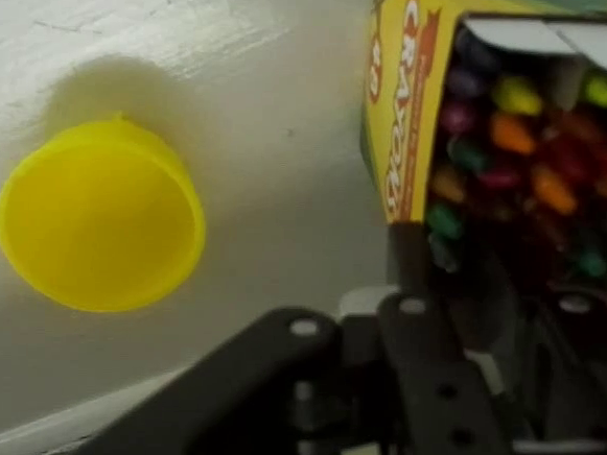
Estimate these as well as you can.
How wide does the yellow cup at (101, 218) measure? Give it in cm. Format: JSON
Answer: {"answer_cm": 6.1}
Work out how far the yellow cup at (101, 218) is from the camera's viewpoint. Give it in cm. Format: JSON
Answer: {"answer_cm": 25.4}
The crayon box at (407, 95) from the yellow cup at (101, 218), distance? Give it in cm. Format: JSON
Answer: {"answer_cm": 11.8}
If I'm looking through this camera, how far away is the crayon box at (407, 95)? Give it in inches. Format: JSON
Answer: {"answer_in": 7.5}
